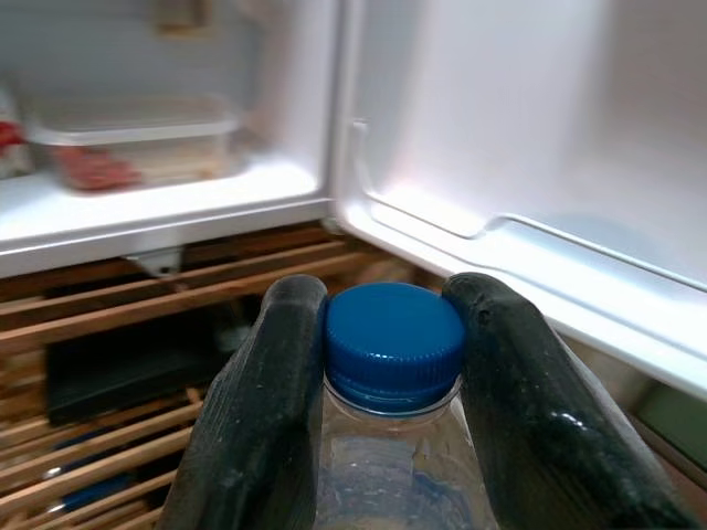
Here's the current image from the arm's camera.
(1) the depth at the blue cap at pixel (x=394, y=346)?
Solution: 7.9 centimetres
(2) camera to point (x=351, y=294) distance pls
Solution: 9.5 centimetres
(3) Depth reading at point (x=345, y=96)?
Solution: 38.8 centimetres
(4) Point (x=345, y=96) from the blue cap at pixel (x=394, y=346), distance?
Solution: 34.7 centimetres
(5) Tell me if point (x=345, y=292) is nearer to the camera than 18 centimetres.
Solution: yes
